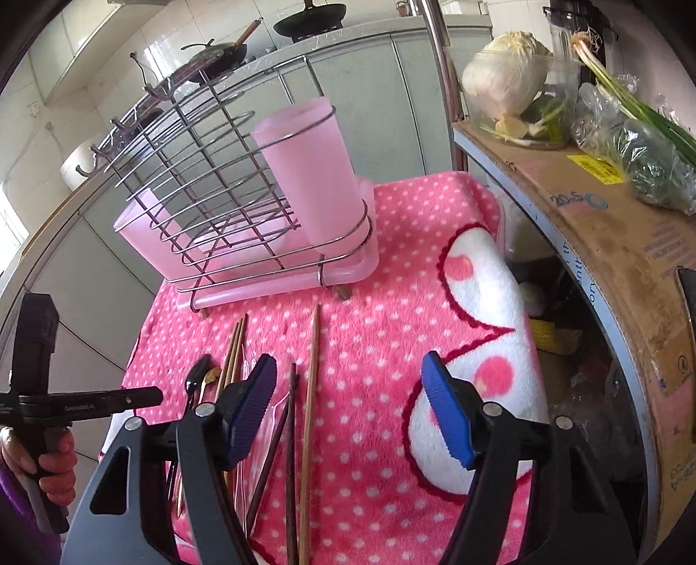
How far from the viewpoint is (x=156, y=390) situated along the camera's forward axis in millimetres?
187

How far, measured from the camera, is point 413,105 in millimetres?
778

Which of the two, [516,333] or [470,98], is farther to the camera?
[470,98]

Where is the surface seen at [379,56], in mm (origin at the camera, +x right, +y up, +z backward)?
(99, 759, -638)

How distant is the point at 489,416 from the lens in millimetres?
70

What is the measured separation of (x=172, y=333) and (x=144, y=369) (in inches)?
2.87

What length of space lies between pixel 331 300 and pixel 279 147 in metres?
0.154

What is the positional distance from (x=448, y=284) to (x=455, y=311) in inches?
1.23

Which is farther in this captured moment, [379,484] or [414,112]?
[414,112]

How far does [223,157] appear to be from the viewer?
880mm

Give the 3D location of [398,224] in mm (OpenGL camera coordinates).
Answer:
(56, 70, -297)

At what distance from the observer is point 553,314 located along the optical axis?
477 mm

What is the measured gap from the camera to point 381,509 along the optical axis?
0.134 metres

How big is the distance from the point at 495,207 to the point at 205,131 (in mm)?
1002

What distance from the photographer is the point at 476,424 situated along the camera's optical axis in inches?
2.73

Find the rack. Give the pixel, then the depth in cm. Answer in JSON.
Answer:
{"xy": [305, 174], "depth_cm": 17.2}

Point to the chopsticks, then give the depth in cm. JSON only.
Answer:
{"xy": [311, 391], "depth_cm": 20.0}

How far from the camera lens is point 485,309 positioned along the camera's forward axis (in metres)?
0.199

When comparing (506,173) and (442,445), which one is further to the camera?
(506,173)

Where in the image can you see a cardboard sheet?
[609, 226]
